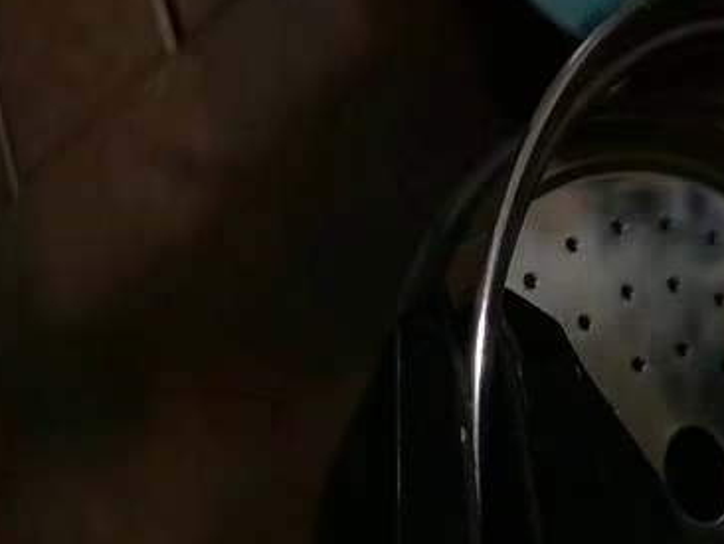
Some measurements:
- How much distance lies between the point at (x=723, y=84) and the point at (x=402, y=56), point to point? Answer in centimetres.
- 17.4 cm.
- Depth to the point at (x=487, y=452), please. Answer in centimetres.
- 8.0 cm.
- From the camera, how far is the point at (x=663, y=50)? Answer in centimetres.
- 15.2 cm.
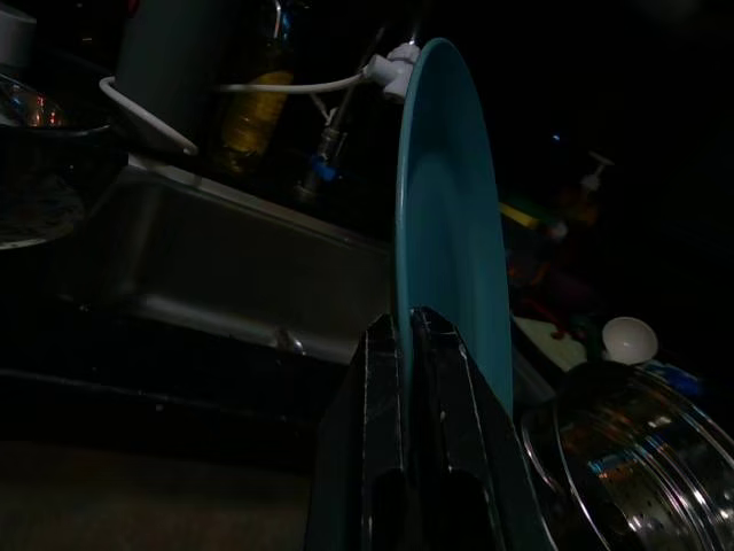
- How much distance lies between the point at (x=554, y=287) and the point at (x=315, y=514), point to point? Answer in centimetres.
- 74.1 cm.
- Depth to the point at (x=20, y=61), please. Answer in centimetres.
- 53.3 cm.
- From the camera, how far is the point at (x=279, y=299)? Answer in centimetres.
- 68.3 cm.
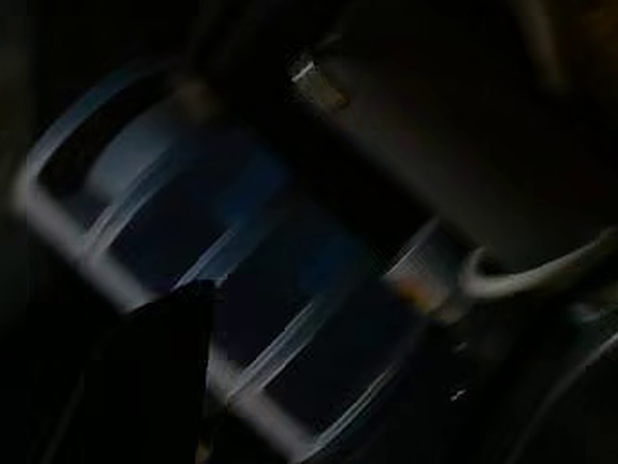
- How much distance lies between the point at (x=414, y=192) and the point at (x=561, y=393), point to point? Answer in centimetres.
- 16.2 cm.
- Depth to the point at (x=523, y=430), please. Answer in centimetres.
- 46.8 cm.
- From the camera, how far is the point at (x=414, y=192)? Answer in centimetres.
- 48.1 cm.
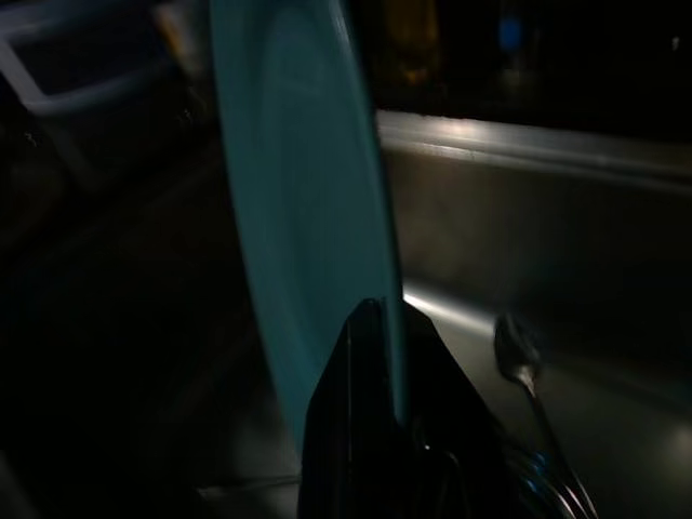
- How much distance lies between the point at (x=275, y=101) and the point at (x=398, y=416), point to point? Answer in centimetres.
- 13.0 cm.
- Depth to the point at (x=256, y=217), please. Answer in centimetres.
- 21.0 cm.
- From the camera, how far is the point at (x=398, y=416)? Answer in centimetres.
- 6.8 cm.
